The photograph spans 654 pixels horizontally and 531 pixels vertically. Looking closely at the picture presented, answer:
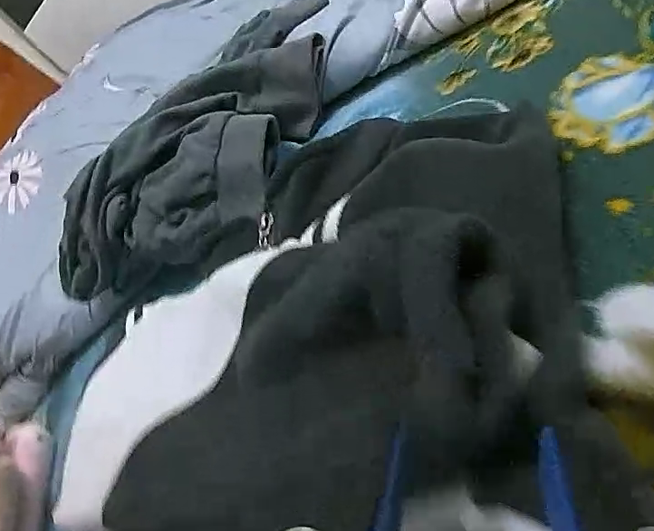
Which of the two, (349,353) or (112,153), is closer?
(349,353)

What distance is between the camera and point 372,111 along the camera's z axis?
1.369ft

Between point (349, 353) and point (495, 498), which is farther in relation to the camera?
point (349, 353)

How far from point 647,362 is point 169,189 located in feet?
1.27

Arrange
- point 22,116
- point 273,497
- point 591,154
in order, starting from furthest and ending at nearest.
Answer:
point 22,116 > point 591,154 > point 273,497

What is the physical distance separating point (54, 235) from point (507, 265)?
0.88 meters

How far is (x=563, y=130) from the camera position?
24.7cm

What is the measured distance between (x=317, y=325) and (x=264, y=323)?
0.03 m

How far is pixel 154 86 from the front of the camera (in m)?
1.15

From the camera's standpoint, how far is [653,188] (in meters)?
0.19

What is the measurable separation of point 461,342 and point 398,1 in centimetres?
36.1

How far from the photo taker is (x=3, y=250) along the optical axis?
885 mm

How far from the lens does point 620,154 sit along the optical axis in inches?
8.33

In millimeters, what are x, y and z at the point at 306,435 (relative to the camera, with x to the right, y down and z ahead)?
(-9, 58, 187)

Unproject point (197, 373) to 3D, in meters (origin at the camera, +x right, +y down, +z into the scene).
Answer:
(-0.067, 0.053, 0.275)

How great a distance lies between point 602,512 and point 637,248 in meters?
0.13

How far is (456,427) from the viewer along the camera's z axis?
0.433ft

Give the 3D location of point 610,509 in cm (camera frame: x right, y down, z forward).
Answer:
(4.6, 4.2, 7.9)

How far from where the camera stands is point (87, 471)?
287 millimetres

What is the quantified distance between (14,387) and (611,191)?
2.733 feet

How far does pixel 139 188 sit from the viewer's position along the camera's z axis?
492 mm

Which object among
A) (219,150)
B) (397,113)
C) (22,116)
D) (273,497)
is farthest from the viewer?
(22,116)

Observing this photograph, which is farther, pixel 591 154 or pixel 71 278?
pixel 71 278
